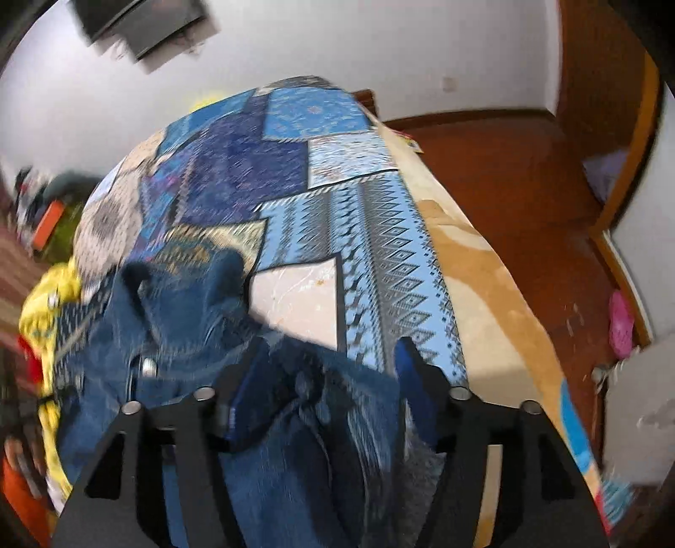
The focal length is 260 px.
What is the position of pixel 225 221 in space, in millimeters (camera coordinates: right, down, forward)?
(-159, -91, 370)

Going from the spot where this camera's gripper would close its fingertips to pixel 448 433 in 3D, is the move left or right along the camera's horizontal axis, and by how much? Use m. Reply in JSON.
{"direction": "right", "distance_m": 0.033}

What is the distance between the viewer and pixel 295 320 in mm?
231

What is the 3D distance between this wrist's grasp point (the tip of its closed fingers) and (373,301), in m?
0.10

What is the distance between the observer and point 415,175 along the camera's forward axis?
359 mm

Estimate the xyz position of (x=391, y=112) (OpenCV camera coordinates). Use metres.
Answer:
(0.355, -0.942, 1.214)

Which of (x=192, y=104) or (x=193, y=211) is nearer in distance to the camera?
(x=193, y=211)

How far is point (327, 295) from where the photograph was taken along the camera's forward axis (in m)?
0.24

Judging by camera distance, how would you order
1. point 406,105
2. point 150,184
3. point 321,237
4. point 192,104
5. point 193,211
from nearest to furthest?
point 321,237 → point 193,211 → point 150,184 → point 192,104 → point 406,105

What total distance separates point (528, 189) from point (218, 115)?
1245 millimetres

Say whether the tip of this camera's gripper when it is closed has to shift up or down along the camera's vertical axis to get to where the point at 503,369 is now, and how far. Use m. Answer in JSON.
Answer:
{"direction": "down", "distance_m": 0.033}

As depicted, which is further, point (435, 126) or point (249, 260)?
point (435, 126)

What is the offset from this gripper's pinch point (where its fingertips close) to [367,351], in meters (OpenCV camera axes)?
(0.029, 0.019, 0.064)

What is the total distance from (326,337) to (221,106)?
26.41 inches

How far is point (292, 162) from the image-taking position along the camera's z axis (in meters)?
0.42

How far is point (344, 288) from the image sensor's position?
23.5 centimetres

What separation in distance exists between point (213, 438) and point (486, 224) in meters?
1.06

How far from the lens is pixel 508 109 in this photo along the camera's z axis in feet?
3.71

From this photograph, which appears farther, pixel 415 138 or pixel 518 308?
pixel 415 138

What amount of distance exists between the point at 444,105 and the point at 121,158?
78.03 inches

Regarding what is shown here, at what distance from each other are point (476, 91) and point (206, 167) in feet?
5.22

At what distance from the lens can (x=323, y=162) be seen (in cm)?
40.5

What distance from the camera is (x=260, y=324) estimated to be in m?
0.23

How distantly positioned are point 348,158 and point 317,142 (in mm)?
95

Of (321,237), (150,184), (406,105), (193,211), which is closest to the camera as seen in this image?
(321,237)

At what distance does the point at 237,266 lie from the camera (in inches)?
10.22

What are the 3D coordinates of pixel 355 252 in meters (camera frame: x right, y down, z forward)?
(0.026, -0.027, 0.256)
